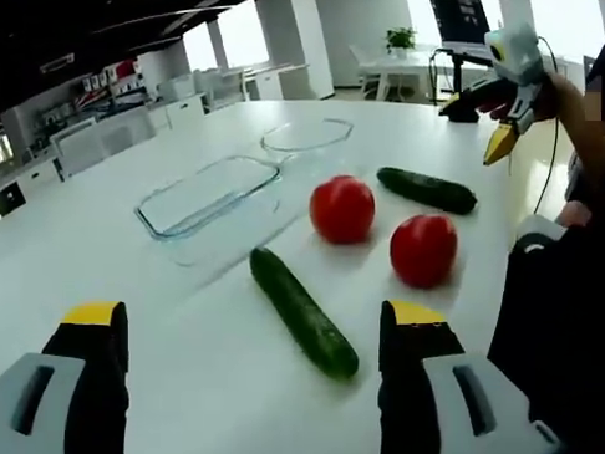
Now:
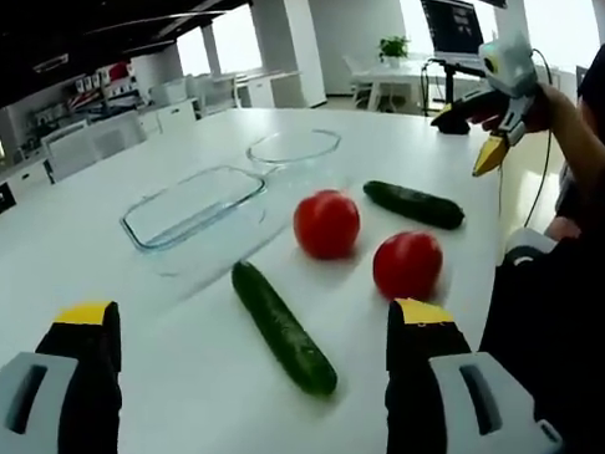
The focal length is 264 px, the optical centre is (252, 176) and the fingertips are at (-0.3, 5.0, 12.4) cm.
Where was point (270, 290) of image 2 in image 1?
[289, 275]
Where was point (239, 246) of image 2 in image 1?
[255, 234]
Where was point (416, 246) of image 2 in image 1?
[431, 229]
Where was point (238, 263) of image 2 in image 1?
[256, 249]
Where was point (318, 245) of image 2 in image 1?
[334, 230]
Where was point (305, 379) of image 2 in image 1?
[326, 363]
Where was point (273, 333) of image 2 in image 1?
[292, 317]
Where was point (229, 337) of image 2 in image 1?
[248, 323]
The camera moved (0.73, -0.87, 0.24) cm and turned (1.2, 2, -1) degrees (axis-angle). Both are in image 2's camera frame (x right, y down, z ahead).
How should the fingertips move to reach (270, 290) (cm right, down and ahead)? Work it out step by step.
Match in image 1: (289, 275)
Lens distortion: too large to triangulate
Depth by eye ≈ 21.9 cm
Right of the camera ≈ 1.5 cm
Down from the camera ≈ 10.1 cm
From the fingertips = (right, down, depth) - fingertips = (1.5, 10.1, 21.9) - (-0.3, 5.0, 12.4) = (1.8, 5.1, 9.5) cm
Between the fingers? no
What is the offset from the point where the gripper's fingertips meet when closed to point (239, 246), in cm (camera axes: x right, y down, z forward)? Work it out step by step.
Match in image 1: (255, 234)
Lens distortion: small
Corrected for the turn = (255, 234) rotated by (-1.2, -2, 1) degrees = (245, 240)
Parallax in x = 245 - 239 = 6 px, too small to triangulate
Depth by eye ≈ 33.0 cm
Right of the camera ≈ -1.7 cm
Down from the camera ≈ 9.1 cm
From the fingertips = (right, down, depth) - fingertips = (-1.7, 9.1, 33.0) - (-0.3, 5.0, 12.4) = (-1.4, 4.1, 20.6) cm
Between the fingers? no
